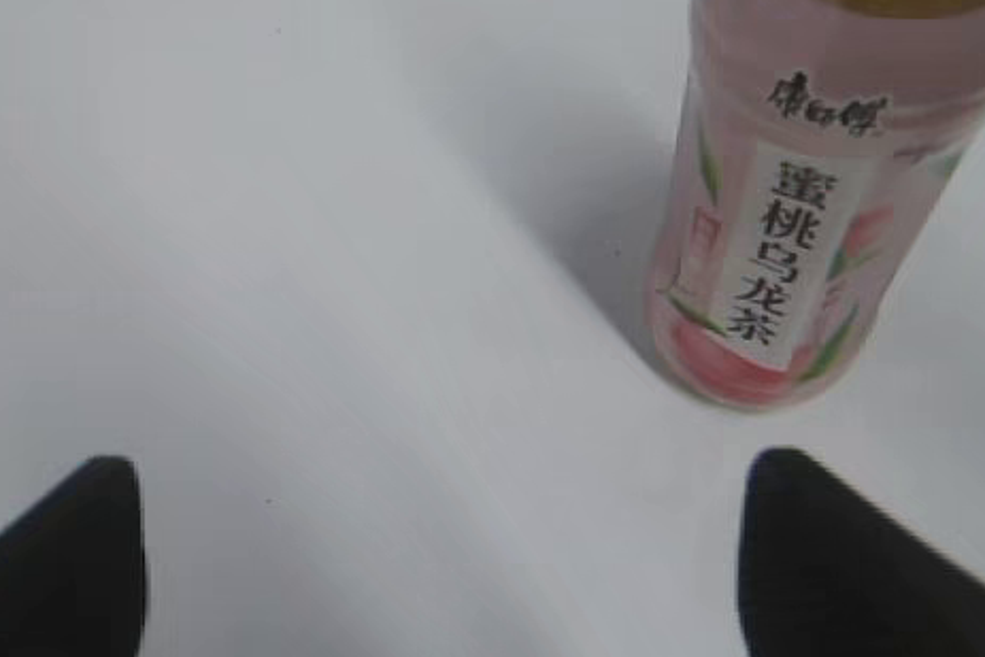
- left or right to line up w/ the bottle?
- right
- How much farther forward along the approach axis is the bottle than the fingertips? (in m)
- 0.092 meters
